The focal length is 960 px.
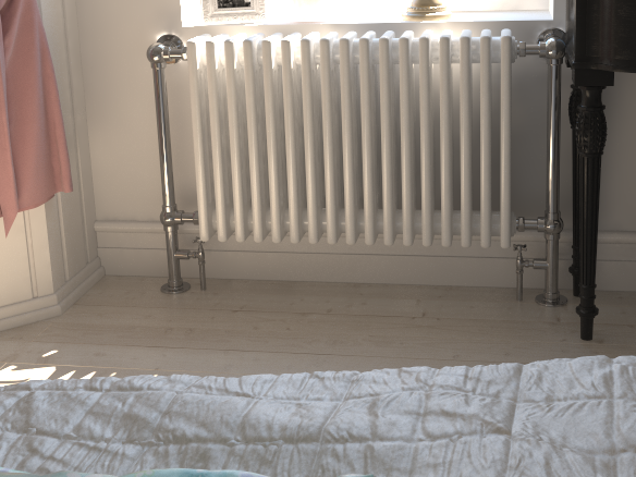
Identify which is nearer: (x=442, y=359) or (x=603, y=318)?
(x=442, y=359)

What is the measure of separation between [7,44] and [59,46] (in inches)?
9.2

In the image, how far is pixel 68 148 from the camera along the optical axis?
8.24ft

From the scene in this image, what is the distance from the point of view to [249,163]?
2.39 metres

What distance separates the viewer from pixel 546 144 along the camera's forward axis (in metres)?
2.40

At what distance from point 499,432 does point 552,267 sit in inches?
65.3

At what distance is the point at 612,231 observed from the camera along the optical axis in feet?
7.99

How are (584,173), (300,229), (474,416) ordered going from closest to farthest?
(474,416)
(584,173)
(300,229)

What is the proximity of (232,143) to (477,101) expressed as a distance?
0.62 meters

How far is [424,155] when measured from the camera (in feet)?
7.55

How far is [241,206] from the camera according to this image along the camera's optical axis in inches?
95.8

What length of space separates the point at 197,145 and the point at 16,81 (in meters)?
0.46

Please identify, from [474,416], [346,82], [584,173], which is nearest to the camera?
[474,416]

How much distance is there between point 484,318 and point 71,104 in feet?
3.94

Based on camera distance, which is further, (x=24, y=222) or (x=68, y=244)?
(x=68, y=244)

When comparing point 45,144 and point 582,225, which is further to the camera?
point 45,144

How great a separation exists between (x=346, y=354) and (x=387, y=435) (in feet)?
4.52

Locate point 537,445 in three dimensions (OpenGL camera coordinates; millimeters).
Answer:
(170, -159, -762)

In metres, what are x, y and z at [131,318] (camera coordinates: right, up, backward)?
(-0.47, -0.20, -2.44)

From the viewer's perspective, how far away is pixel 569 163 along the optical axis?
241cm

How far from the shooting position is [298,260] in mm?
2614

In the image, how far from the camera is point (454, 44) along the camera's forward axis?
88.4 inches

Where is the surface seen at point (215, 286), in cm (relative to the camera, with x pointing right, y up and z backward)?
(-28, -13, -262)
